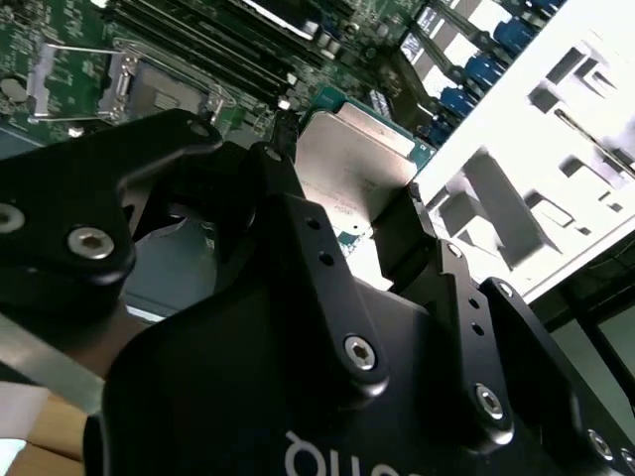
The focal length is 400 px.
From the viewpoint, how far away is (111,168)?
7.8cm

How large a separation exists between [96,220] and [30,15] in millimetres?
332

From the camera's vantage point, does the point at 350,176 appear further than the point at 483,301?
Yes

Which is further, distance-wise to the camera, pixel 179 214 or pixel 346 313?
pixel 179 214

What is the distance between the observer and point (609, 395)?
1524mm

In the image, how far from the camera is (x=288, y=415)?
6.1 centimetres

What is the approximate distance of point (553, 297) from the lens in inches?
68.16

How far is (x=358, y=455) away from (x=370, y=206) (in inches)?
4.11

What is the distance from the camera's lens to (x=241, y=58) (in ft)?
1.025

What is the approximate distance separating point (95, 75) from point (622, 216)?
0.557m

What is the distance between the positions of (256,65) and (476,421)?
1.014 ft

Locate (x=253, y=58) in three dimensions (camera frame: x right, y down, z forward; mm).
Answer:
(-49, -142, 312)

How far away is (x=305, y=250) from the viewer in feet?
0.263

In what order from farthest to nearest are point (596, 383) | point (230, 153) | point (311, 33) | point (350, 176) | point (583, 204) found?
point (596, 383) > point (583, 204) > point (311, 33) > point (350, 176) > point (230, 153)

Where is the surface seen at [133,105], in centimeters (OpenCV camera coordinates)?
(-15.7, -11.3, 33.6)

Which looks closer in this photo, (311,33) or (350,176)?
(350,176)

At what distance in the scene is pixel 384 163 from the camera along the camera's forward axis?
0.141 meters

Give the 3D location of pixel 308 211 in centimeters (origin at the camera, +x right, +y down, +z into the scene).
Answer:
(-0.2, -0.6, 9.2)

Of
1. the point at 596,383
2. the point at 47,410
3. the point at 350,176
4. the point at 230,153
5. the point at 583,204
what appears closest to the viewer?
the point at 230,153

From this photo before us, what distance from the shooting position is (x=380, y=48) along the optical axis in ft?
1.014

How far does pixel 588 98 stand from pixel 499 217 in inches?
5.48

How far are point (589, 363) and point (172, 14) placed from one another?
1.987 metres

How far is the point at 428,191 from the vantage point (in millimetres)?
217
